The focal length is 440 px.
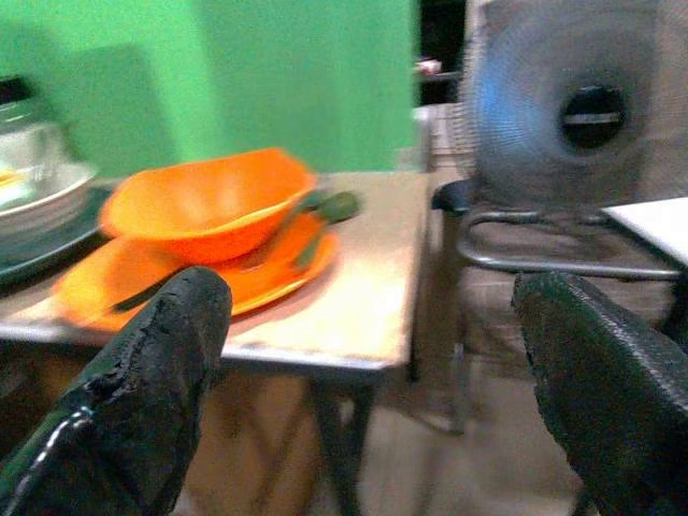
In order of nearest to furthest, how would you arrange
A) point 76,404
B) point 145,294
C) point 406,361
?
point 76,404 → point 406,361 → point 145,294

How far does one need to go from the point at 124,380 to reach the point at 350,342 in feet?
0.76

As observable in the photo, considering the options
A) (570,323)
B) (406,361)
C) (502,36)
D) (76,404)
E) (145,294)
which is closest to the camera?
(76,404)

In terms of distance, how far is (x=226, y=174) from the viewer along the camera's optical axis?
47.2 centimetres

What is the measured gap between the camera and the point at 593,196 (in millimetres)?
768

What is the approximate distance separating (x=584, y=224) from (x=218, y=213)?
2.341ft

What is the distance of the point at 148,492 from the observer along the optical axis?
6.5cm

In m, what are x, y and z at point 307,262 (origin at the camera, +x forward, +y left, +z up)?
(0.337, 0.027, -0.006)

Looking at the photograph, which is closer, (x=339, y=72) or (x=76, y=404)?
(x=76, y=404)

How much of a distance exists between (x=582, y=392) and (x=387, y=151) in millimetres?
498

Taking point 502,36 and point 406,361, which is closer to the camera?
point 406,361

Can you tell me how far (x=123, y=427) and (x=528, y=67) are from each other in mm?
778

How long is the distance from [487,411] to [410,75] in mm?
748

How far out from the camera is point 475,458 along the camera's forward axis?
86.8cm

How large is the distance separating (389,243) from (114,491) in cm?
34.4

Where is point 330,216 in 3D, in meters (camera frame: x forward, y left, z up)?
(0.432, 0.012, 0.038)

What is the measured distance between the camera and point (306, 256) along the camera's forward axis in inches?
13.58

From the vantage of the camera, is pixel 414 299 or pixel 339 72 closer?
pixel 414 299

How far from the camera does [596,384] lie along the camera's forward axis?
0.07 m

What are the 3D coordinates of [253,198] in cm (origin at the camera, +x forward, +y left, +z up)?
(46.9, 9.6, 6.1)

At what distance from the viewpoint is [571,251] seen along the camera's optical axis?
2.652ft

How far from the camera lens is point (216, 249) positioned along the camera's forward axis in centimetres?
35.0

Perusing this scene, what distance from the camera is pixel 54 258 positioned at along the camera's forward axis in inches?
16.50
